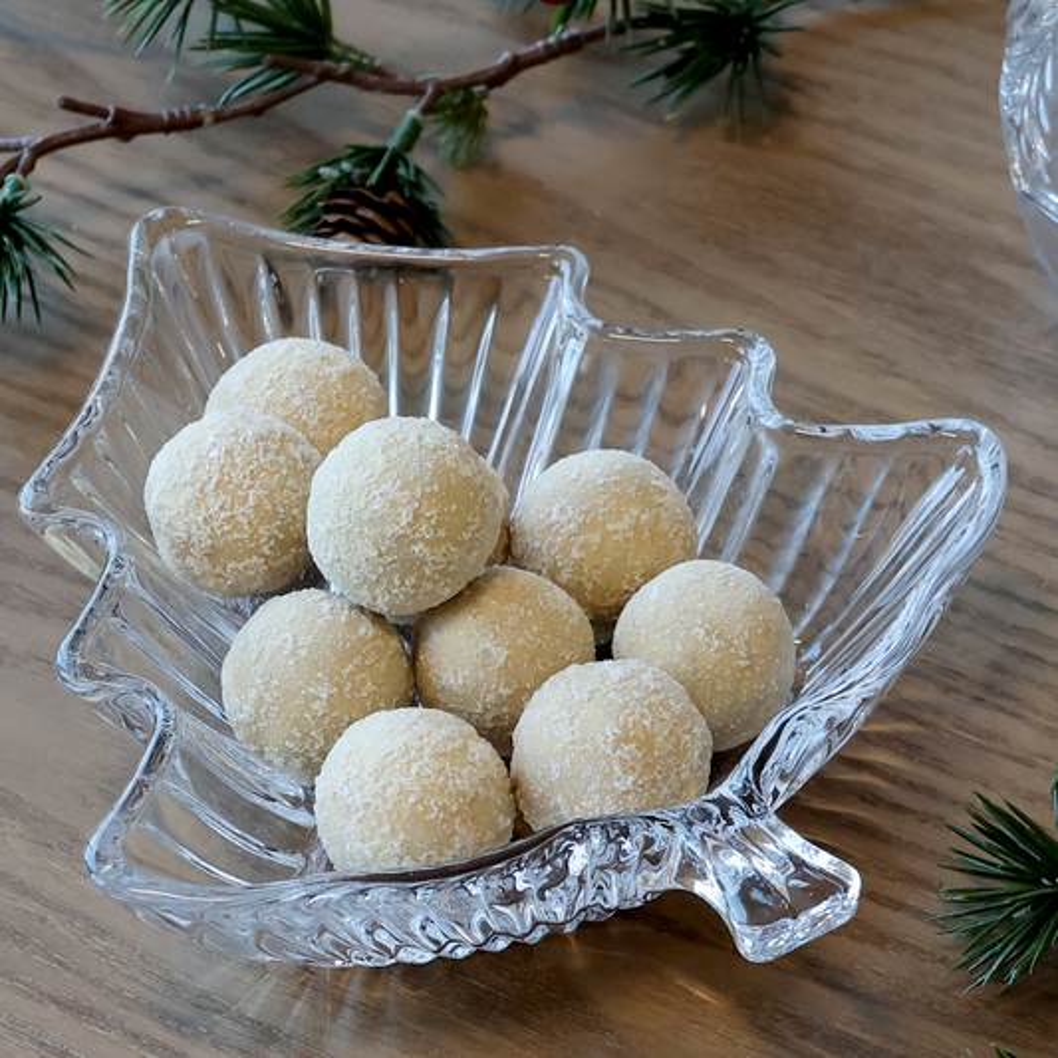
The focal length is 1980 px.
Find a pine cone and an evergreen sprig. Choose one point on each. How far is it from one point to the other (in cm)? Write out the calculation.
Pine cone: pixel (374, 217), depth ≈ 41.0 cm
Evergreen sprig: pixel (372, 179), depth ≈ 41.3 cm
Offset in the image plane ≈ 0.8 cm
Depth offset = 41.3 - 41.0 = 0.3 cm
Distance = sqrt(offset in the image plane^2 + depth offset^2) = sqrt(0.8^2 + 0.3^2) = 0.9 cm
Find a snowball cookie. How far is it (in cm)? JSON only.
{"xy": [608, 745], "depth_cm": 29.7}
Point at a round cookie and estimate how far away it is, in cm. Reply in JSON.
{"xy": [411, 793], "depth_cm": 29.4}
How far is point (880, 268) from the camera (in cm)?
42.9
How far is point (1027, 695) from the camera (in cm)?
35.4
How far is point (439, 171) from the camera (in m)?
0.444
